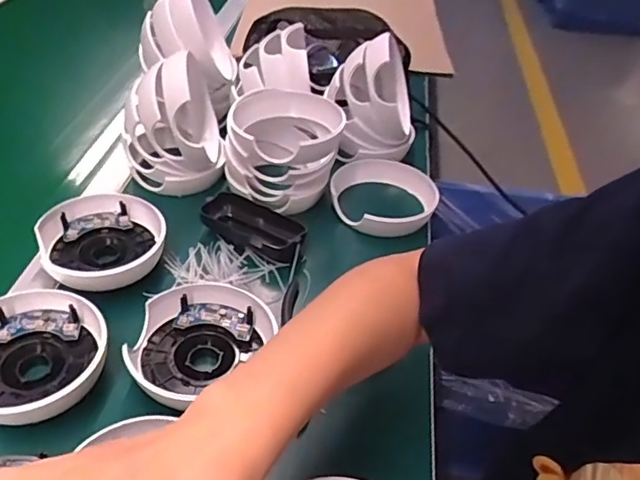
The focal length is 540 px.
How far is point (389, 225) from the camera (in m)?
0.585
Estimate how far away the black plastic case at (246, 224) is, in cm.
55.2
